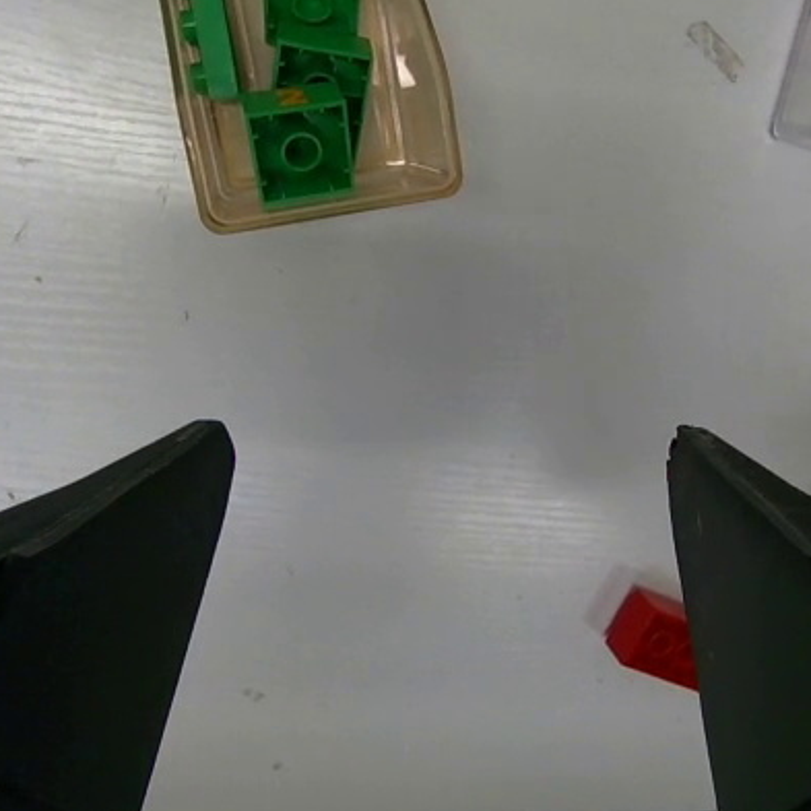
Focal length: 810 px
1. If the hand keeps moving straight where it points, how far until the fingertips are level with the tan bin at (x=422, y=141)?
Still 7.0 inches.
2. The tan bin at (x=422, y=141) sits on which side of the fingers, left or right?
That's left.
